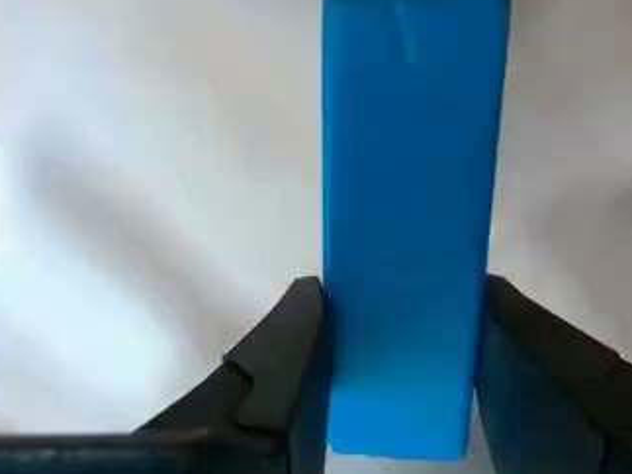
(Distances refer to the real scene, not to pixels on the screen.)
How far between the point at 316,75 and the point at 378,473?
0.166 metres

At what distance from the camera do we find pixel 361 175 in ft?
0.274

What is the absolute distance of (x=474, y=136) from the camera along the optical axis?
80 millimetres

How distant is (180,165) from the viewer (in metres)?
0.174

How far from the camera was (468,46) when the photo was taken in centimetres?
7.5

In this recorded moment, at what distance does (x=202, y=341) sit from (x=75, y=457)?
0.196 metres

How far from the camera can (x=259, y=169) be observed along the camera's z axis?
6.67 inches

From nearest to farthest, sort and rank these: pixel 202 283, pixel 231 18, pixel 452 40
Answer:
pixel 452 40
pixel 231 18
pixel 202 283

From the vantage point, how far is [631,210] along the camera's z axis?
155 mm

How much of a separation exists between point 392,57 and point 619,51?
0.249 ft

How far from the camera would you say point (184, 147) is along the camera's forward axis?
0.554 feet

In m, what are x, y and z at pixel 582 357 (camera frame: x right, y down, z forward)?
(0.032, 0.014, 0.075)

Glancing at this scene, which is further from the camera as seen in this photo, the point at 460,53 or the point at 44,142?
the point at 44,142

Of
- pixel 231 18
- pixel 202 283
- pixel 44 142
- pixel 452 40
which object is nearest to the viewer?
pixel 452 40

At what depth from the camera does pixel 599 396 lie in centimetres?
6.5

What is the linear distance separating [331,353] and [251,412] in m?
0.031

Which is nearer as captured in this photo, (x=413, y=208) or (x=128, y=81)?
(x=413, y=208)

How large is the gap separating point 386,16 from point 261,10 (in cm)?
6.9

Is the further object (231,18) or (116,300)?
(116,300)

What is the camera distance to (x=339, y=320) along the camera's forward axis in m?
0.092

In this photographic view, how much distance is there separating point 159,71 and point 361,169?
0.088m

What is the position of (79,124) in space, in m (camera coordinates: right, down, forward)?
(-0.063, -0.030, 0.171)

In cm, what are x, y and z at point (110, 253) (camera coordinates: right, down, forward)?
(-6.6, 0.5, 20.6)
